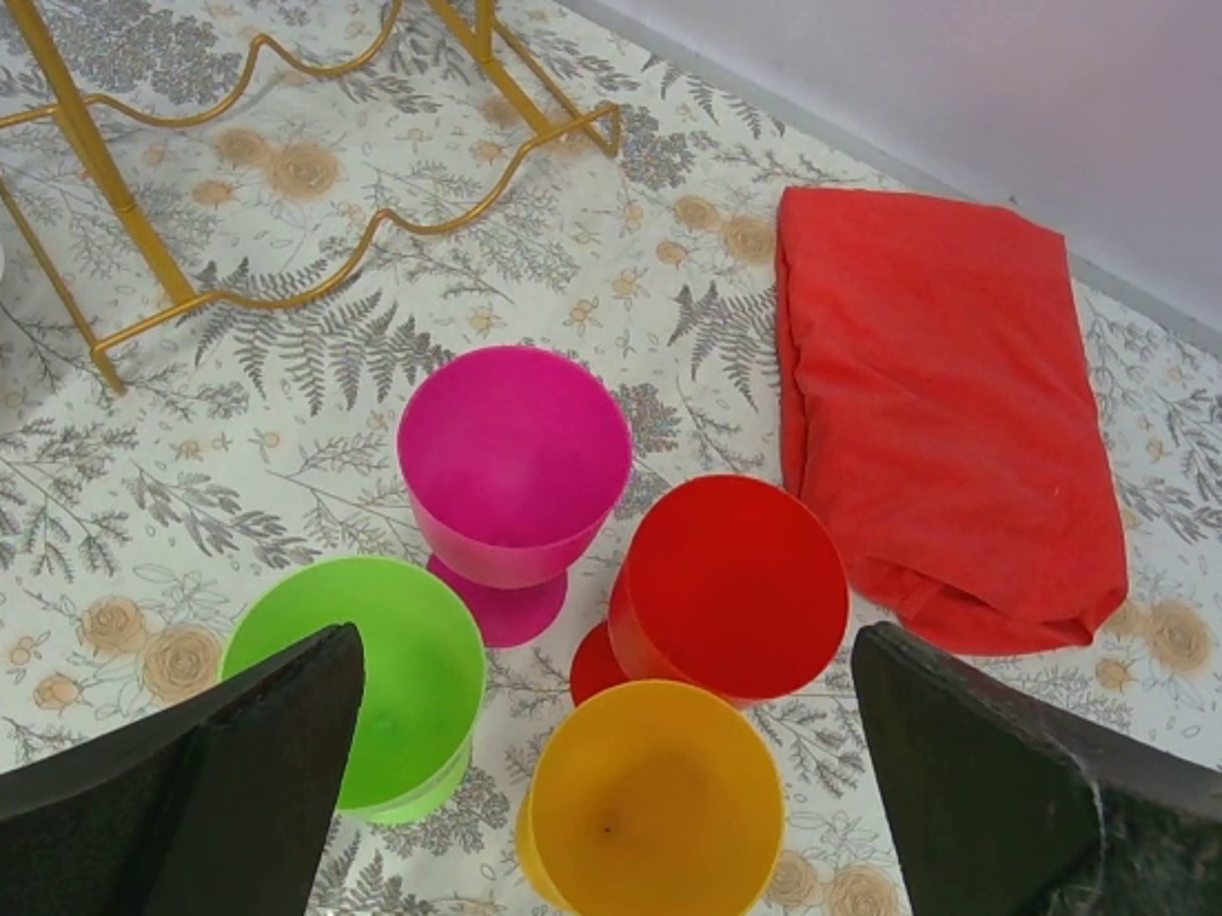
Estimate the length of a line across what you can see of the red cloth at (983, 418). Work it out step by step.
Real span ≈ 19.7 cm
Edge pixels: (783, 424), (1095, 416)
Apparent span = √((1095 − 783)² + (424 − 416)²) = 312 px
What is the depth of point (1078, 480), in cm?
50.8
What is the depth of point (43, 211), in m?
0.50
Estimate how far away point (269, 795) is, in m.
0.11
